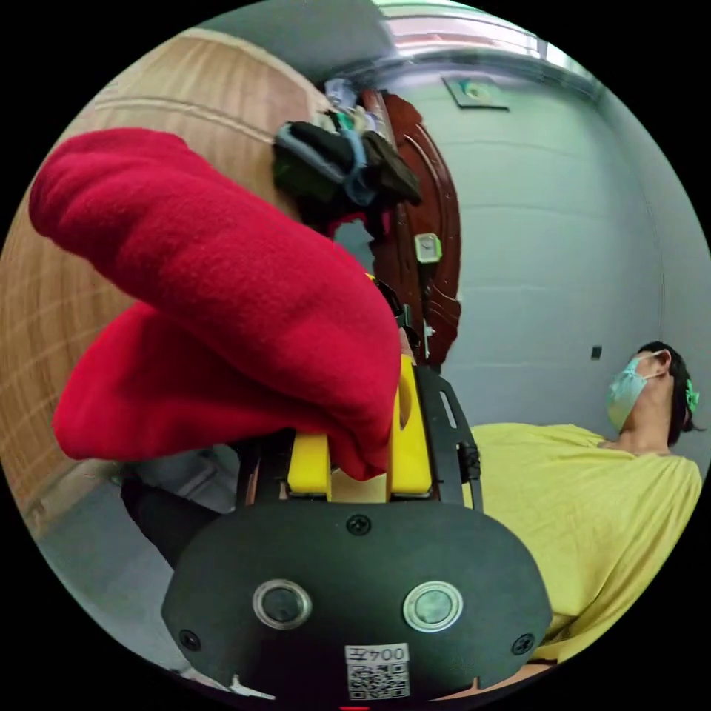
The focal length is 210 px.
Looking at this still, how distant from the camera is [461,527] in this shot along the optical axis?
4.3 centimetres

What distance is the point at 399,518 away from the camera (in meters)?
0.05

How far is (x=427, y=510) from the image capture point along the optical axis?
0.05 meters

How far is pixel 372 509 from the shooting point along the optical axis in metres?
0.05

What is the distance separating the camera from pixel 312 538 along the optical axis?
0.137 feet
